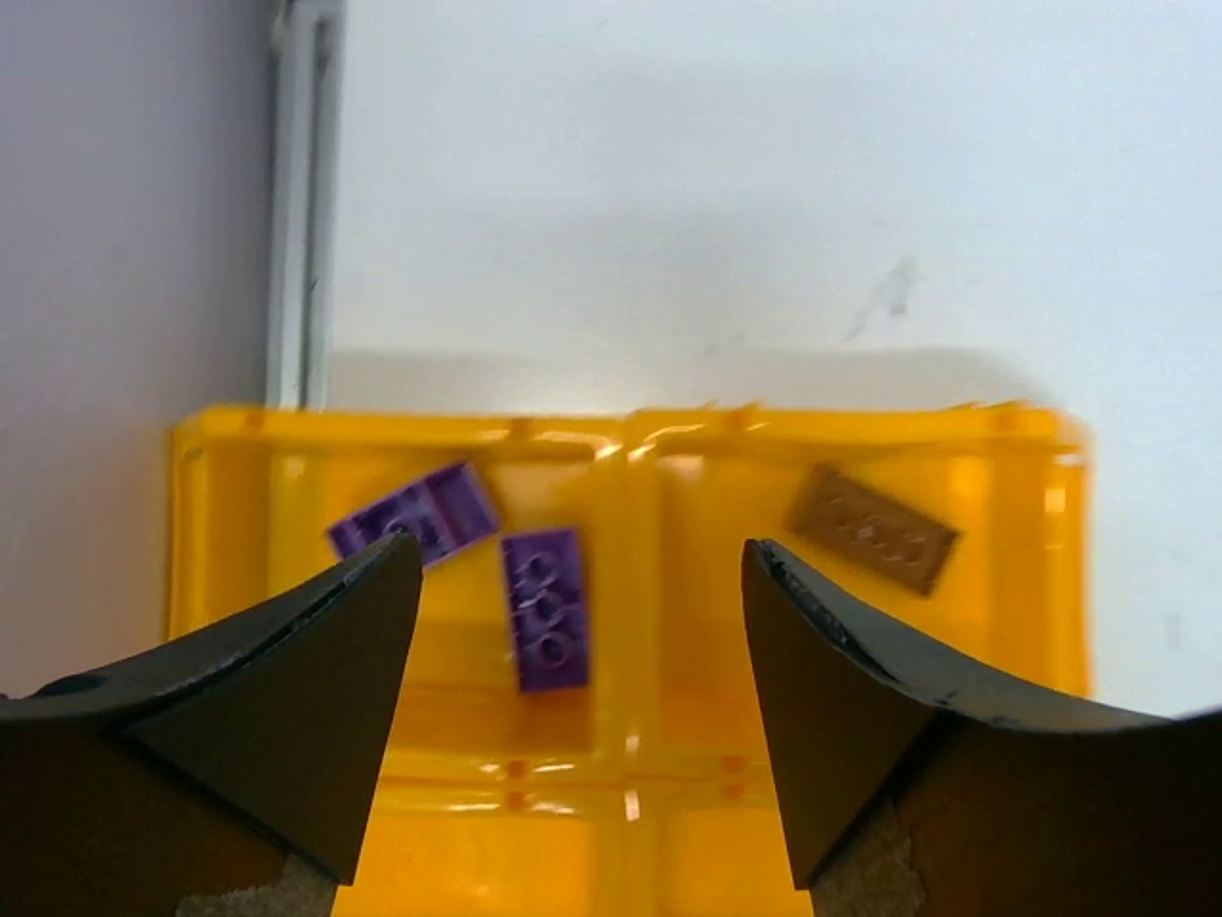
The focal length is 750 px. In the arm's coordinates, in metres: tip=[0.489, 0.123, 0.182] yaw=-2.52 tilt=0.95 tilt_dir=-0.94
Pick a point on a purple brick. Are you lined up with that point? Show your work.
Purple brick: at (548, 612)
Where the gripper would land if lowered vertically: (596, 538)
Gap right in the picture ≈ -0.020 m
Gap up in the picture ≈ -0.030 m
Picture right, in the arm's axes = (cos(yaw), sin(yaw)) = (cos(-2.52), sin(-2.52)) = (-0.813, -0.582)
Picture up, in the arm's axes = (-sin(yaw), cos(yaw)) = (0.582, -0.813)
Move = gap right × picture right + gap up × picture up = -0.020 × (-0.813, -0.582) + (-0.030) × (0.582, -0.813) = (-0.001, 0.036) m
New position = tip + move = (0.489, 0.123) + (-0.001, 0.036) = (0.488, 0.159) m
Length of the move = √((-0.001)² + 0.036²) = 0.036 m
Lined up (within 0.02 m)? 0.036 ≥ 0.02, so no
